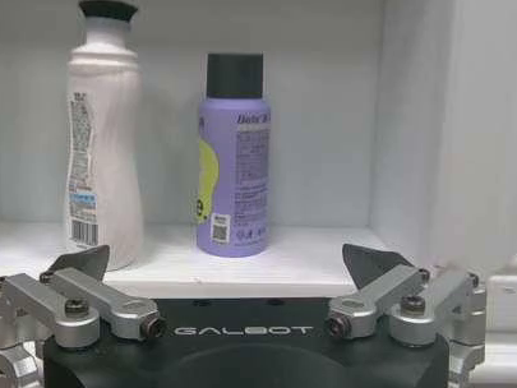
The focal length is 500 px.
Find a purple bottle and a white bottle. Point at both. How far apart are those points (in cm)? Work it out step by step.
Purple bottle: pixel (232, 155), depth ≈ 29.1 cm
White bottle: pixel (104, 160), depth ≈ 26.9 cm
Gap in the image plane ≈ 7.1 cm
Depth gap = 29.1 - 26.9 = 2.2 cm
Straight-line distance = sqrt(gap in the image plane^2 + depth gap^2) = sqrt(7.1^2 + 2.2^2) = 7.4 cm
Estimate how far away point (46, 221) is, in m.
0.359
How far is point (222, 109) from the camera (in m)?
0.290
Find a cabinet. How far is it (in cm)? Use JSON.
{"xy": [175, 266], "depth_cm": 28.9}
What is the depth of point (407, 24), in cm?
29.2
